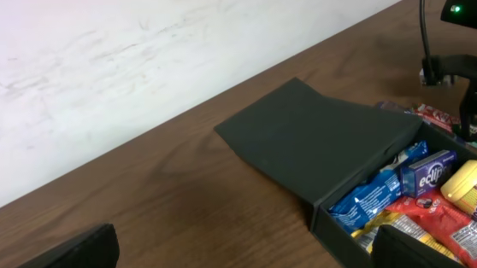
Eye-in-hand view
Prompt: Quick one: fingertip distance to the lid at (x=473, y=171)?
Response: About 0.341 meters

Prompt: Should the end effector go left or right so it's aligned with the blue packet?
Response: Right

Prompt: If we only count the gripper's forward direction, how far is the blue packet from the fingertips?
Response: About 0.210 meters

